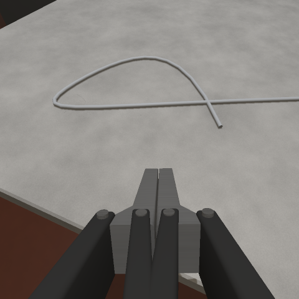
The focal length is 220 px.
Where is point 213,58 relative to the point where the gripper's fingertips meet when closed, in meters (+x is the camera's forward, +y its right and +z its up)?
(0.157, 0.082, 0.149)

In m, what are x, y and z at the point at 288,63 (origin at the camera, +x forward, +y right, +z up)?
(0.288, 0.191, 0.118)

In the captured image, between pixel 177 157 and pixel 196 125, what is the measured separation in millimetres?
47

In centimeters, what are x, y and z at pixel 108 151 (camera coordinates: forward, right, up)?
(20.3, -3.7, -0.2)

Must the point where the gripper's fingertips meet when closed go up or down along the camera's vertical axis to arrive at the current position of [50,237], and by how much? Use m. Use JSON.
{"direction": "down", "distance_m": 0.393}

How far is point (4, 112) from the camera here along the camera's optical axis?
0.237 metres

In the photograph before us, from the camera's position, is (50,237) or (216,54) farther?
(50,237)

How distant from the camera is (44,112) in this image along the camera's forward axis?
0.236 metres

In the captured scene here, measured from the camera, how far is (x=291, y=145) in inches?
7.97

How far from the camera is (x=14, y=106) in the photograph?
0.242 metres

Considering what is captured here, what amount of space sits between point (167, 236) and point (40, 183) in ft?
0.483

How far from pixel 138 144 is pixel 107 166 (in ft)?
0.115

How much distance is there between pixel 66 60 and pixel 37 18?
0.149m

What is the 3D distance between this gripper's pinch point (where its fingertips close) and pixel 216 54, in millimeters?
244

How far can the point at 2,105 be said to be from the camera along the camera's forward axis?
9.59 inches

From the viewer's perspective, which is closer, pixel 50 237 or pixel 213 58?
pixel 213 58

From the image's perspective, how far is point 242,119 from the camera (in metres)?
0.224

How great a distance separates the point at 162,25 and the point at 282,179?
30.7cm

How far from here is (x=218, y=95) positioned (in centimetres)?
24.9

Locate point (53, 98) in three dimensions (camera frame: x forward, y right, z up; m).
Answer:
(0.243, -0.104, 0.056)

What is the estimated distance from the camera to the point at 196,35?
13.28 inches

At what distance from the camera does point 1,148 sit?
20.7cm

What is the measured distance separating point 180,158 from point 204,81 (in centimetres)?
12.3
